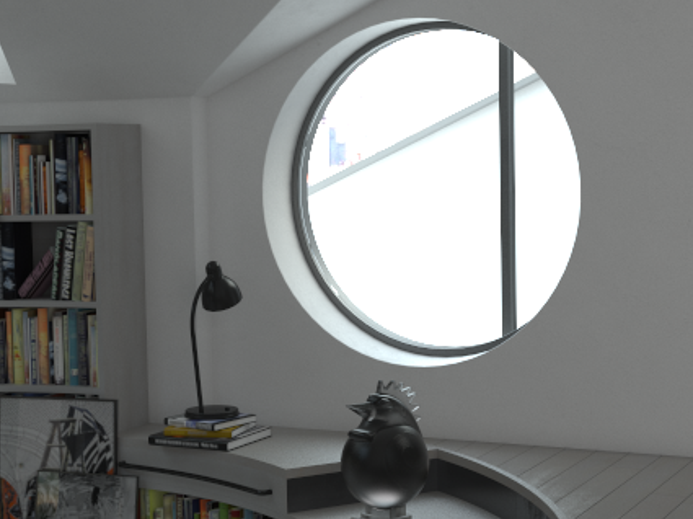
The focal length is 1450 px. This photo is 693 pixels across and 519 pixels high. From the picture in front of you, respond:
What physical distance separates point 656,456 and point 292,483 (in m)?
1.43

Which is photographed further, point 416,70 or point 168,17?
point 416,70

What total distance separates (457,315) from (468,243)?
132 cm

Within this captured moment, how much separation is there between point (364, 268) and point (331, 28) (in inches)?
811

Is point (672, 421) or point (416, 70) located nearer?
point (672, 421)

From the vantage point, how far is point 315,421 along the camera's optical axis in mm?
6377

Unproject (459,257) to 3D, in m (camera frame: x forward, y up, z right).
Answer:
(26.39, 0.04, 2.06)

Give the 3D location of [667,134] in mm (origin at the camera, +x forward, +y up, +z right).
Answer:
(5585, 483, 1243)

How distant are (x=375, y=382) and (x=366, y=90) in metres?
32.0

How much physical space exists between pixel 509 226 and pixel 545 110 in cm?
1991

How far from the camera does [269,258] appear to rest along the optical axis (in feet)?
21.1

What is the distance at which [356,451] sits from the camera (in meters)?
5.10

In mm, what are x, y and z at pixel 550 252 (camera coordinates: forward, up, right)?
(42856, 218, 6048)

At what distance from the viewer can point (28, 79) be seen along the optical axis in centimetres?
653

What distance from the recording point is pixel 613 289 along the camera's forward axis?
572 cm

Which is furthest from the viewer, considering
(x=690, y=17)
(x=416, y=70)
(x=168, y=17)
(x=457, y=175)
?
(x=416, y=70)

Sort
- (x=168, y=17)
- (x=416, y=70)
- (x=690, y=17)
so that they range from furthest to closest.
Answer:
(x=416, y=70)
(x=168, y=17)
(x=690, y=17)

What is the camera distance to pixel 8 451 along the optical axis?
6.41 m

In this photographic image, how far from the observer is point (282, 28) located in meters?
5.96

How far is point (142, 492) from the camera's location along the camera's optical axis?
248 inches

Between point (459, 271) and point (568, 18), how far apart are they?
20705mm

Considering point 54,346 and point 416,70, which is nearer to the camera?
point 54,346

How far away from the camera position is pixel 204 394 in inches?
257
